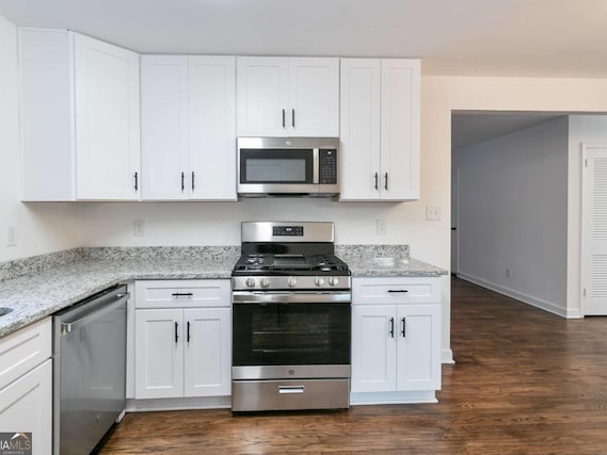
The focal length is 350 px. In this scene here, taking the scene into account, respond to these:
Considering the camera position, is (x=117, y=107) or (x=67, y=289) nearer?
(x=67, y=289)

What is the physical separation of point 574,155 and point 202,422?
4857mm

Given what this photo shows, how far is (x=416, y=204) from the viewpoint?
2939 millimetres

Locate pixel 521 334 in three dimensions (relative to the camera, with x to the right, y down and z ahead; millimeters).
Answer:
(2281, 1118, 3690)

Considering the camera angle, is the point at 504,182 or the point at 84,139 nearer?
the point at 84,139

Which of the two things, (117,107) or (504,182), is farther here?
(504,182)

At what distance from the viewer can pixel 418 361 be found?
2.32 metres

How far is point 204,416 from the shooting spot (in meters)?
2.25

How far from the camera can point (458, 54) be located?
253 cm

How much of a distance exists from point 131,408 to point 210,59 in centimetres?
241

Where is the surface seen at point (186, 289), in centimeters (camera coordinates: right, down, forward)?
(-74, 39, 223)

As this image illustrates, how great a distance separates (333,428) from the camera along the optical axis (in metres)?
2.11

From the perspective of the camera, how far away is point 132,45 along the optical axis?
7.75ft

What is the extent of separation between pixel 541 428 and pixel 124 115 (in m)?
3.29

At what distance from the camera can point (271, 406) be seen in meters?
2.23

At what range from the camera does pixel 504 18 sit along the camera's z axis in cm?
204

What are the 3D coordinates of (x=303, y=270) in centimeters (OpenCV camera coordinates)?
(0, 27, 224)

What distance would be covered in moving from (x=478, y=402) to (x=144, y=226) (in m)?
2.76

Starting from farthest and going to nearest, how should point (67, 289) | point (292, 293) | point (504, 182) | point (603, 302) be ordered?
1. point (504, 182)
2. point (603, 302)
3. point (292, 293)
4. point (67, 289)

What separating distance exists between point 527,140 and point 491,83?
8.42 feet

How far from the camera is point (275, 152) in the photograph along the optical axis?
2.49m

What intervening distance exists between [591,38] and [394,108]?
1285mm

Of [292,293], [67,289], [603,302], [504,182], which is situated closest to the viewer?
[67,289]
